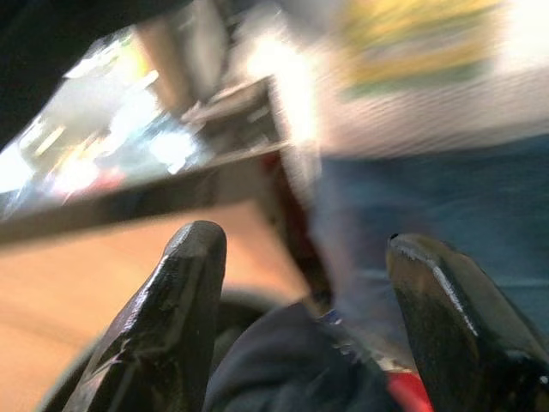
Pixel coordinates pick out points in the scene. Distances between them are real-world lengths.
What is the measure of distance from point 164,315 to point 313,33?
7.54 inches

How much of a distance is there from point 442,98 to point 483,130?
0.046 metres

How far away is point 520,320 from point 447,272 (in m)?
0.014

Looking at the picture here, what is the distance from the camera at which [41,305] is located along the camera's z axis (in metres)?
0.952

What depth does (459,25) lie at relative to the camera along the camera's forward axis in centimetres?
18.8

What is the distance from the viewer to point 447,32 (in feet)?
0.628

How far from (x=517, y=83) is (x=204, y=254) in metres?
0.231

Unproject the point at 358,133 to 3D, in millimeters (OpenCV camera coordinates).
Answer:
(64, -55, 271)

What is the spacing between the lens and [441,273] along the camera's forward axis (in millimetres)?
72

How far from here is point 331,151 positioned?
30.2cm

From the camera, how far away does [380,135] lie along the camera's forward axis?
0.268m

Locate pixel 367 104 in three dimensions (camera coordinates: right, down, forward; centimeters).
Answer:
(6.4, -7.0, 24.4)

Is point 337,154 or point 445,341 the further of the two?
point 337,154

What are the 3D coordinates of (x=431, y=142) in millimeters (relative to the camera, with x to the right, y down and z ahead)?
(118, -48, 264)

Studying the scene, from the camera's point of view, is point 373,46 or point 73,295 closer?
point 373,46

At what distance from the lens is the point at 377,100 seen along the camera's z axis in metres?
0.240

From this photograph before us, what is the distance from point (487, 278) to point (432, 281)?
11 millimetres

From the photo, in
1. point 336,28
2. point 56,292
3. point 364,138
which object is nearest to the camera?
point 336,28

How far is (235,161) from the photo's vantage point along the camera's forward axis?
49.2 centimetres

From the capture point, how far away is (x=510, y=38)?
19.1 cm

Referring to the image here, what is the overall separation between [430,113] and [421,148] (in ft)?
0.121

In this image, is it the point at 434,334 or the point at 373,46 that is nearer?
the point at 434,334

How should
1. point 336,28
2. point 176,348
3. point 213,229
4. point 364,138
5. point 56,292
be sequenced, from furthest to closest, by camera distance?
point 56,292 > point 364,138 > point 336,28 > point 213,229 > point 176,348
